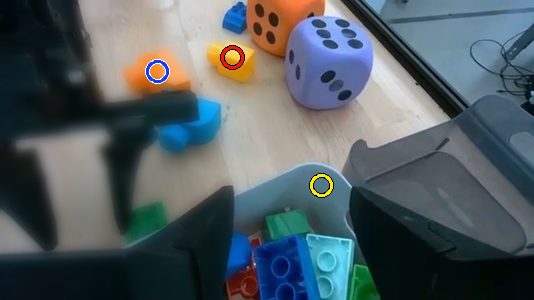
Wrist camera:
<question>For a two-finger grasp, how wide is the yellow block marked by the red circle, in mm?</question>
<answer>41 mm.</answer>
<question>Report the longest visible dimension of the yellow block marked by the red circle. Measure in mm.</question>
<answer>62 mm.</answer>
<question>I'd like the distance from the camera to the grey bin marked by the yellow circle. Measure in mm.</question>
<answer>199 mm.</answer>
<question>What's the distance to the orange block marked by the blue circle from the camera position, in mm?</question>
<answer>290 mm.</answer>
